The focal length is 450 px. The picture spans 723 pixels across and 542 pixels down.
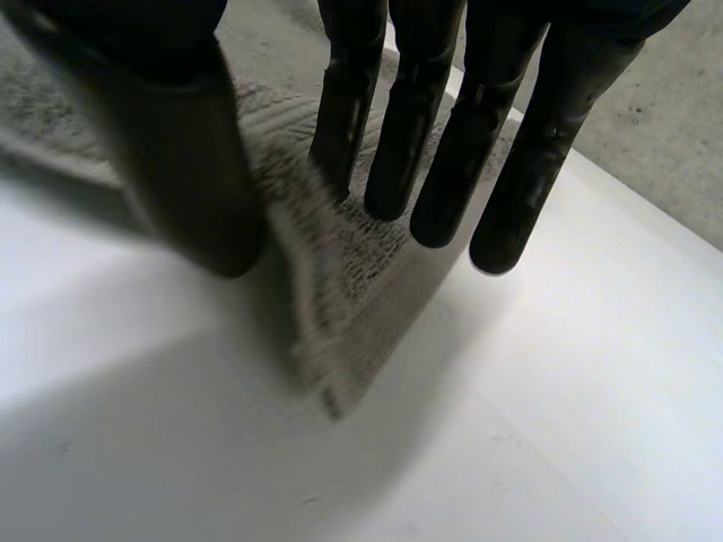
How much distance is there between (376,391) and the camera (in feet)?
0.42

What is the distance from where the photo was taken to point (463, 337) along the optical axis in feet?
0.53

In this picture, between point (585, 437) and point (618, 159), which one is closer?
point (585, 437)

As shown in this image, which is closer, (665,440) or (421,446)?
(421,446)

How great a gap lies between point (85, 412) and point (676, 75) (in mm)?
654

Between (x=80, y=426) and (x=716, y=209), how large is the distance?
0.66 meters

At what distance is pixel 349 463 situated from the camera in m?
0.11

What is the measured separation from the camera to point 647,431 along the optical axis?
6.50 inches

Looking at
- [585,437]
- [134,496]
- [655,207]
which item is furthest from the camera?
[655,207]

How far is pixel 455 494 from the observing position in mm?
115

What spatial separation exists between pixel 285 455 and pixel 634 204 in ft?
1.69

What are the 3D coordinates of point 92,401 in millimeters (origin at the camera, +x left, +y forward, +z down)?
(55, 92, 28)

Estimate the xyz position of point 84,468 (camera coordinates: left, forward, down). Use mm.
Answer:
(52, 83, 38)

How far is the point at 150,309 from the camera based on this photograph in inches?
4.33

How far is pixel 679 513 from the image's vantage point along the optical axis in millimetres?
143

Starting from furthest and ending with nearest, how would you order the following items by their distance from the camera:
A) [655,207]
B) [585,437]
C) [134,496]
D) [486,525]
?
[655,207], [585,437], [486,525], [134,496]

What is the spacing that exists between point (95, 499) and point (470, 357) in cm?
11.6

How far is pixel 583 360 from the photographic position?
180mm

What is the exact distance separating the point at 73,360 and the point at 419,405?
0.09m

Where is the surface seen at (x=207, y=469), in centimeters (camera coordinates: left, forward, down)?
(3.1, 9.3, 4.2)

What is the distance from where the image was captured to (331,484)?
103 mm

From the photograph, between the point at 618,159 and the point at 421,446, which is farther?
the point at 618,159

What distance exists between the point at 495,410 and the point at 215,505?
3.56 inches
